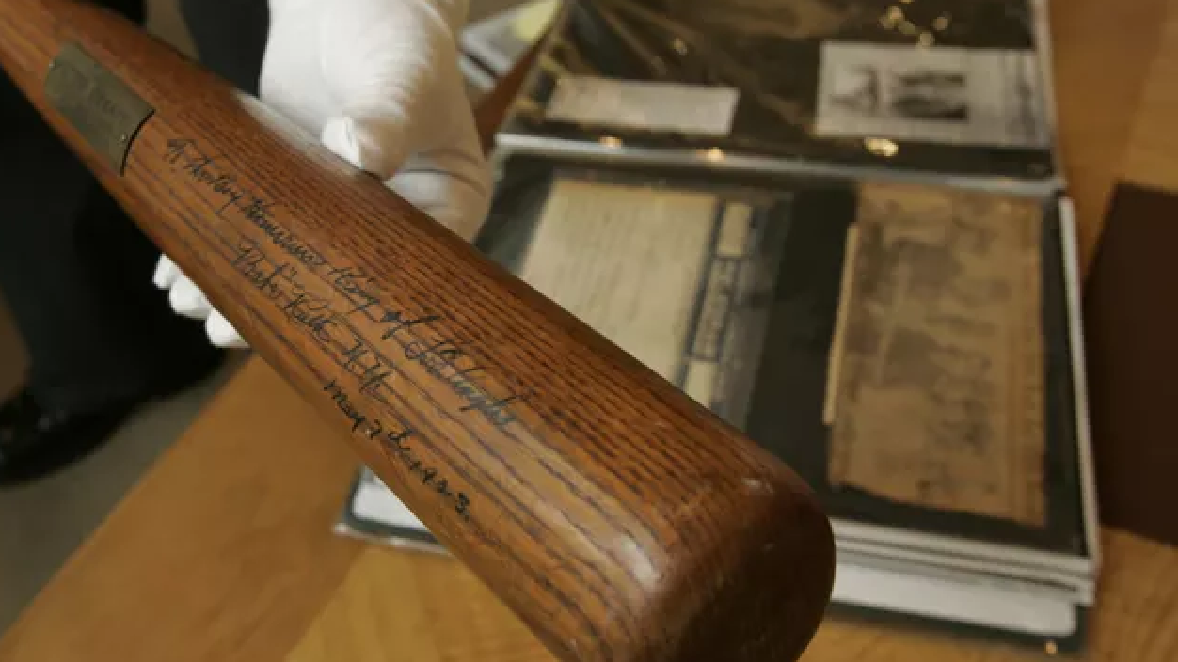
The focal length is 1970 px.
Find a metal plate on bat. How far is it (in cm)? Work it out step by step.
Location: (95, 104)
Edge pixels: (57, 55), (130, 145)
Apparent span = √((130 − 57)² + (145 − 55)²) = 116 px
Physical span ≈ 5.0 cm
Distance from the camera = focal length × physical span / apparent span = 1970 × 5.0 / 116 = 84.9 cm
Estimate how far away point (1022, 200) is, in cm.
115.6
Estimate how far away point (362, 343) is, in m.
0.70
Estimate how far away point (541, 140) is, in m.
1.25
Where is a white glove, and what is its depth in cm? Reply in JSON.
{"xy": [366, 57], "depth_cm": 92.2}
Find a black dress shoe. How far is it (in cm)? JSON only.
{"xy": [53, 433], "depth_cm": 180.0}
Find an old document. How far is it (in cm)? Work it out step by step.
Location: (939, 354)
Edge pixels: (936, 189), (947, 508)
Apparent span = √((947 − 936)² + (508 − 189)²) = 319 px
Physical span ≈ 17.2 cm
Distance from the camera = focal length × physical span / apparent span = 1970 × 17.2 / 319 = 106.2 cm
